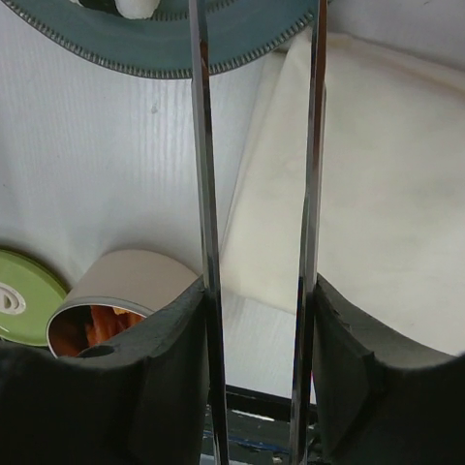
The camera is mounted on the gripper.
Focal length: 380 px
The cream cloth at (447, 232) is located 144 mm from the end effector's fingertips.
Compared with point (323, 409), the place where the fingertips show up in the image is higher.
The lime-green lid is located 297 mm from the end effector's fingertips.
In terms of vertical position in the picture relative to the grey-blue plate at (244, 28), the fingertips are further down.
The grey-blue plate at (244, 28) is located 123 mm from the end effector's fingertips.
